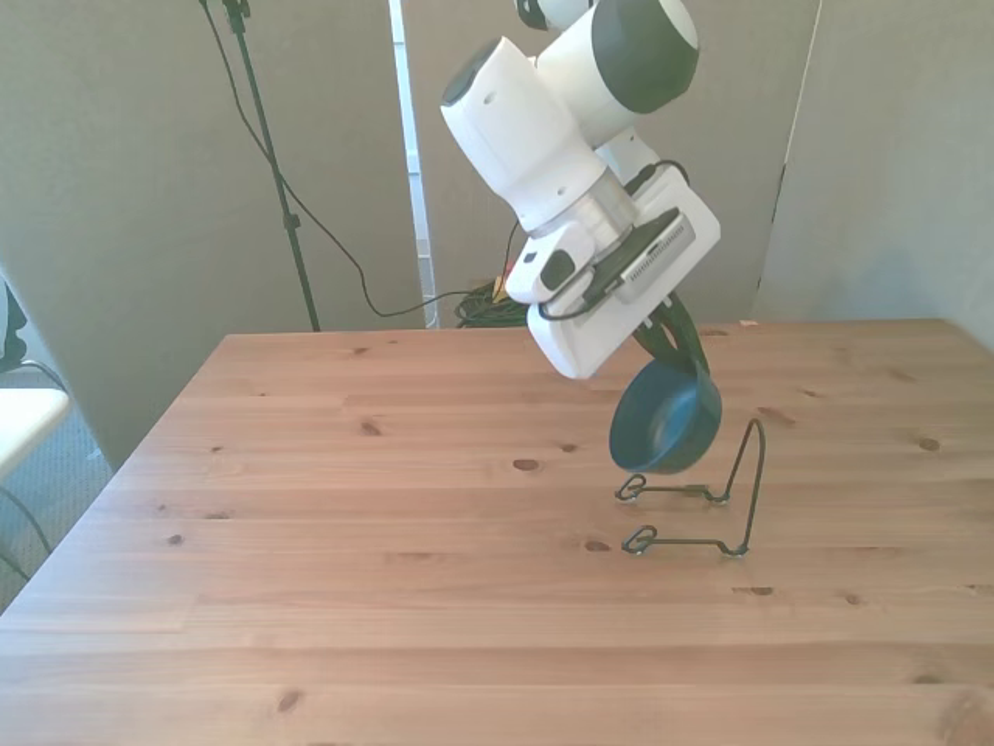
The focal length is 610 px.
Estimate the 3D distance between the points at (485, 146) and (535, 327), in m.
0.150
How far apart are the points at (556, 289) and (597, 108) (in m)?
0.153
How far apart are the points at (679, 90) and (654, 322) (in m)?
0.190
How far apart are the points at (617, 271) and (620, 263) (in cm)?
0.7
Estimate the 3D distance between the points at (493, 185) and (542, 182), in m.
0.043
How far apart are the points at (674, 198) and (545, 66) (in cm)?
15.7
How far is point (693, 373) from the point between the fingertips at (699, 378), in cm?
2.0
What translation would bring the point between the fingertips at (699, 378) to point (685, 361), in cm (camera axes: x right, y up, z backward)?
-2.0, 1.6, 2.1
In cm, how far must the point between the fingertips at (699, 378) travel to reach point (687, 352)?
3.6
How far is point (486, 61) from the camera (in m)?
0.452
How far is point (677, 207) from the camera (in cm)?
53.5
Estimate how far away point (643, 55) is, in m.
0.457
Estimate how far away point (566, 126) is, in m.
0.469
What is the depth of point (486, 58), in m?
0.453
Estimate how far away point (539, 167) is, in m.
0.467
